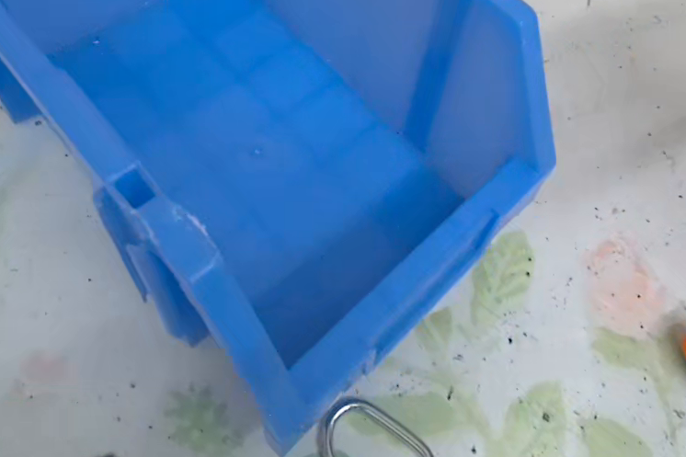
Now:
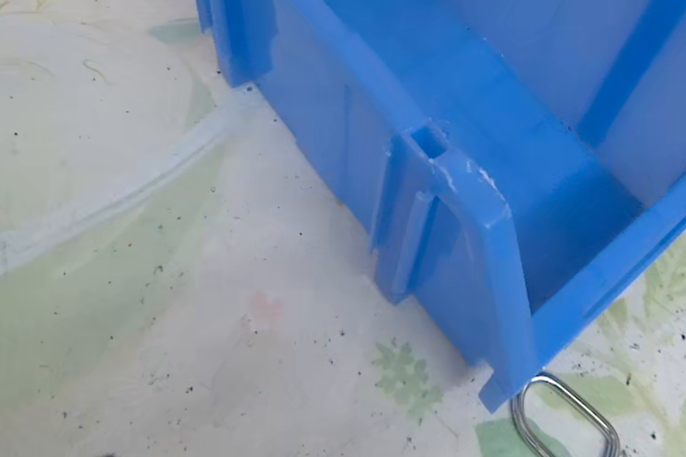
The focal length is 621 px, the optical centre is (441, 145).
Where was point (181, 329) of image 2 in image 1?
out of view
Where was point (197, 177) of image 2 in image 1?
out of view
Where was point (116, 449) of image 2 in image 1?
out of view
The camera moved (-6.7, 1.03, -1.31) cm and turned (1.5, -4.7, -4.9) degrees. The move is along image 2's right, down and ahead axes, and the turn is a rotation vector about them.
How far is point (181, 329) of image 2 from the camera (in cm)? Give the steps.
Same point in image 1: out of view, so can't triangulate
Depth by eye ≈ 25.5 cm
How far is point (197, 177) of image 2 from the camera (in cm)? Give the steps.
Same point in image 1: out of view, so can't triangulate
Depth by eye ≈ 29.3 cm
